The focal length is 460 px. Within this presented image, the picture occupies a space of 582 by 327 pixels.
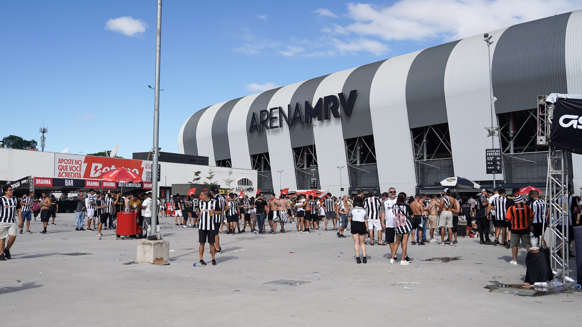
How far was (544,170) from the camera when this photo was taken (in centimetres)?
3722

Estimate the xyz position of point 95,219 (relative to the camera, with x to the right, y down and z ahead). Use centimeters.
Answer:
(-1236, 355, 2911)

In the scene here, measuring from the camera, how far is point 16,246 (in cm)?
1448

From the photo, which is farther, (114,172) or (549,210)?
(114,172)

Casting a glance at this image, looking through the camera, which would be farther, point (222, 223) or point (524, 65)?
point (524, 65)

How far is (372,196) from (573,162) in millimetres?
28712

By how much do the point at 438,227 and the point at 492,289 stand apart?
8.80 m

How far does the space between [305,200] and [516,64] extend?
25.4 metres

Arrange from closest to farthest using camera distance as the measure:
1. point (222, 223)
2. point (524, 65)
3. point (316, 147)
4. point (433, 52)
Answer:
point (222, 223)
point (524, 65)
point (433, 52)
point (316, 147)

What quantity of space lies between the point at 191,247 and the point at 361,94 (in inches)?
1416

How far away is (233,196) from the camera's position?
2083 centimetres

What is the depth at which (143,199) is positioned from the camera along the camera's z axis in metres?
18.1

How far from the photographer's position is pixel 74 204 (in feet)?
146

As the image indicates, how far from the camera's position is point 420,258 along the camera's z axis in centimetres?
1222

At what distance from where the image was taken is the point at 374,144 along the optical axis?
46438 mm

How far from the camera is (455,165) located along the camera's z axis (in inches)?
1615

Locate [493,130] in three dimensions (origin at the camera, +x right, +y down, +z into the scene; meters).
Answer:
(13.91, -2.25, 31.59)

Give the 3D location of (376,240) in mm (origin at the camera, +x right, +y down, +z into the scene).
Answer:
(3289, 2961, 17719)

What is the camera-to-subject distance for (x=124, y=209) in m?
19.0

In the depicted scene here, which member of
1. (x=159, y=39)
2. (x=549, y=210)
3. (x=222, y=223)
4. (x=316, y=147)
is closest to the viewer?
(x=549, y=210)

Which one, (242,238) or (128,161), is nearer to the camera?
(242,238)

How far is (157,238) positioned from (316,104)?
41714 millimetres

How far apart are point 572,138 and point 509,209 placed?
288 centimetres
